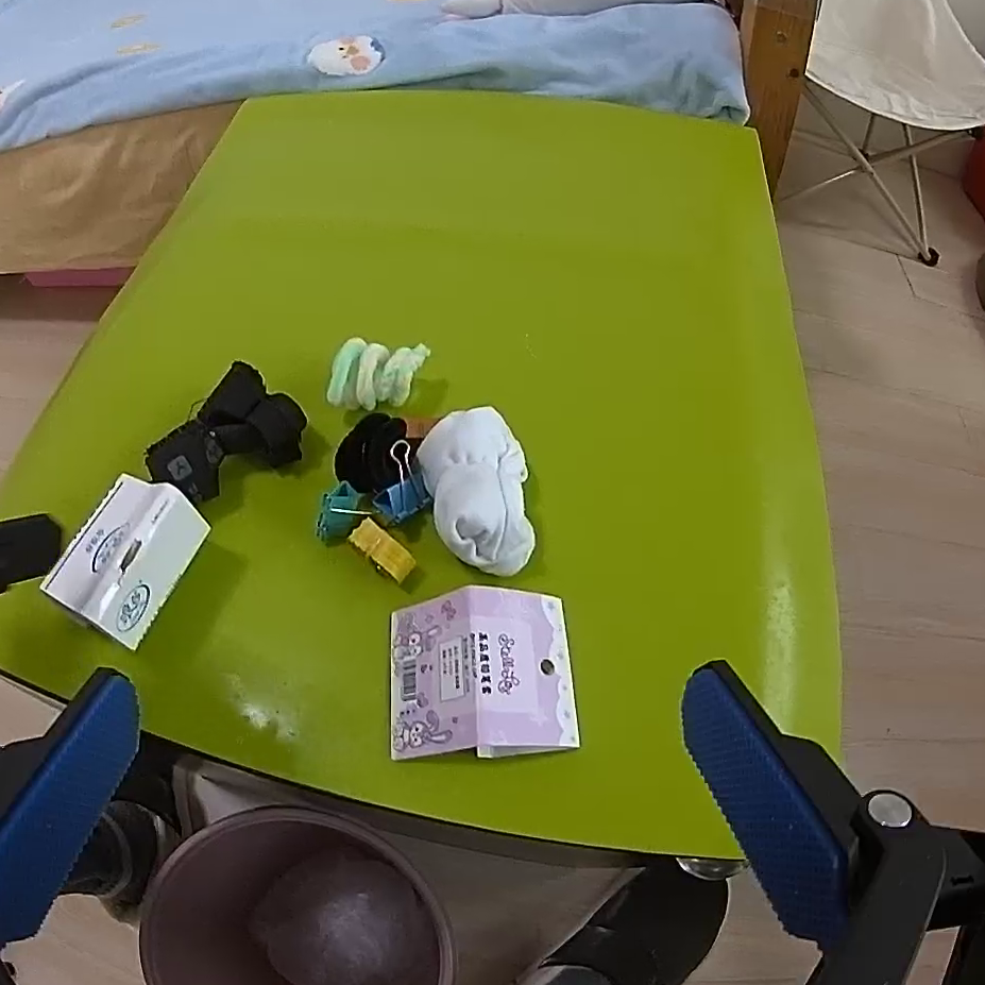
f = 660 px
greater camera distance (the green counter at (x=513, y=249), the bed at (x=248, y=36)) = the bed
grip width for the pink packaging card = 7.2 cm
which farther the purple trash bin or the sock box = the purple trash bin
